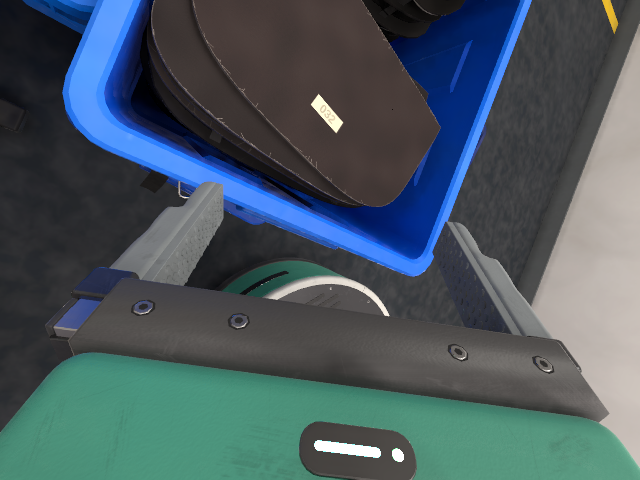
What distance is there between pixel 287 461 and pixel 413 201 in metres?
0.427

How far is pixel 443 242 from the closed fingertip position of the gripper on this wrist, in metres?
0.056

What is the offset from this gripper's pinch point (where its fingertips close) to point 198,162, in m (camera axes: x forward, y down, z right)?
(0.081, -0.049, -0.099)

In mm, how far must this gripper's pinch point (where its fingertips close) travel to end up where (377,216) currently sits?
337

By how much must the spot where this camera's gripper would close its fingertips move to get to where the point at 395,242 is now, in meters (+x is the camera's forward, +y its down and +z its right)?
(0.277, 0.014, 0.097)

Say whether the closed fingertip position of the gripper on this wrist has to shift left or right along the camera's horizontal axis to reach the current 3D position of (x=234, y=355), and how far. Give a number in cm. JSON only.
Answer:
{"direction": "left", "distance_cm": 2.4}

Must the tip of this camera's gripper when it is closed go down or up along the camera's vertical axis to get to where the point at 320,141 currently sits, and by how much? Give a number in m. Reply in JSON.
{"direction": "up", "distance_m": 0.087}

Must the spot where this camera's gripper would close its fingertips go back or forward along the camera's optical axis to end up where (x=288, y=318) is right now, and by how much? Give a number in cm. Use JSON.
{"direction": "back", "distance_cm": 9.0}

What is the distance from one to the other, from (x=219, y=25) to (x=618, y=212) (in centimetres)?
205.3

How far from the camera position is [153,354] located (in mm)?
62

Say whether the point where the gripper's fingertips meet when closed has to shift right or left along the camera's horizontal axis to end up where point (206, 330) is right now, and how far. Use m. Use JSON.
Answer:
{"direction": "left", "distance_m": 0.031}

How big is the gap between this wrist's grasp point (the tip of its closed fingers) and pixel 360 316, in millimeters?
91

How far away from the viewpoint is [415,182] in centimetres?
45.1

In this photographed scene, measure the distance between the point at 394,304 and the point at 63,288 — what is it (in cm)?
106.8

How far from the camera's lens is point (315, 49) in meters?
0.299

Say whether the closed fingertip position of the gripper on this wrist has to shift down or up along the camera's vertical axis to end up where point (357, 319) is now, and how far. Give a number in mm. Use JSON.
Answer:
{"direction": "down", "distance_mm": 30}

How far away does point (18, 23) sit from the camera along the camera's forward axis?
610mm

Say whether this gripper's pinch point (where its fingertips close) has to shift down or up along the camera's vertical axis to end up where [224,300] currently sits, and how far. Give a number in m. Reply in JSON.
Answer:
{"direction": "down", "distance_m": 0.025}

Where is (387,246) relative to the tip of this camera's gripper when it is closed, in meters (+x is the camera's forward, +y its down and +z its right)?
(0.249, 0.019, 0.080)

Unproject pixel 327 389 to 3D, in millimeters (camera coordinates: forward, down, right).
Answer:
(61, 28, 1)
